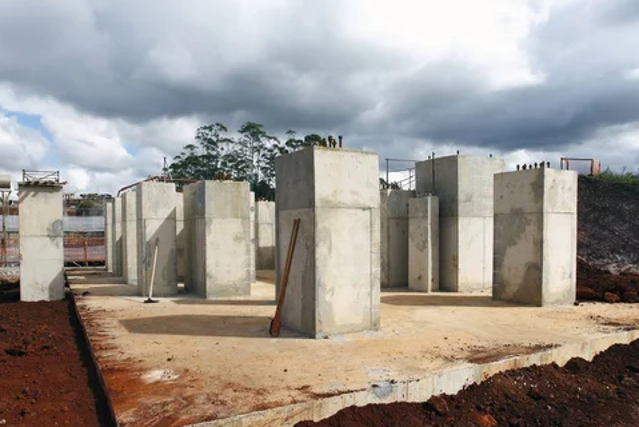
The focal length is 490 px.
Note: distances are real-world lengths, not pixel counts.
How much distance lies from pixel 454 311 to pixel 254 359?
5072 millimetres

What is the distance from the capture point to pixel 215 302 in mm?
11467

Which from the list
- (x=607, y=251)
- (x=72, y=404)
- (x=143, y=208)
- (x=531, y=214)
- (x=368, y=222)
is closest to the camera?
(x=72, y=404)

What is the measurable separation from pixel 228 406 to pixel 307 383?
99cm

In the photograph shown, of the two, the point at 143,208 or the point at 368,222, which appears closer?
the point at 368,222

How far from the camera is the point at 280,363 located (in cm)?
608

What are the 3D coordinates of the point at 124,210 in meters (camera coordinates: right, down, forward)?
(-6.51, -0.10, 16.57)

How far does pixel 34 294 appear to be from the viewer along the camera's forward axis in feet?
39.5

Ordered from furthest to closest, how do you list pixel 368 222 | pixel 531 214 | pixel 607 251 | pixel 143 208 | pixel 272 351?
pixel 607 251
pixel 143 208
pixel 531 214
pixel 368 222
pixel 272 351

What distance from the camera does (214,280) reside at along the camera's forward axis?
39.8 ft

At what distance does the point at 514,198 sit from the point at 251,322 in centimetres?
641

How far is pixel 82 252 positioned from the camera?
28163 mm

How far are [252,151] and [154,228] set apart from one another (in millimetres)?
30679

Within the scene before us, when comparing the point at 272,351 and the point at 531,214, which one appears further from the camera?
the point at 531,214

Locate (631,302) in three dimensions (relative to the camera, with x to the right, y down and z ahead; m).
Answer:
(7.10, 2.02, 11.13)

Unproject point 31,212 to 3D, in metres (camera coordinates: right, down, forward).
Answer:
(-6.96, -0.01, 11.99)

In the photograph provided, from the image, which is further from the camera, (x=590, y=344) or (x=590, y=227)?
(x=590, y=227)

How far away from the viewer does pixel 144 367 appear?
5953mm

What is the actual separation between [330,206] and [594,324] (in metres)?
5.14

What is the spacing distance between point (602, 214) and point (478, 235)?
1296 centimetres

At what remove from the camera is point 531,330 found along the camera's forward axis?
8.01 meters

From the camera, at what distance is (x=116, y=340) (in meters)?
7.38

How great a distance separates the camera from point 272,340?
731 centimetres
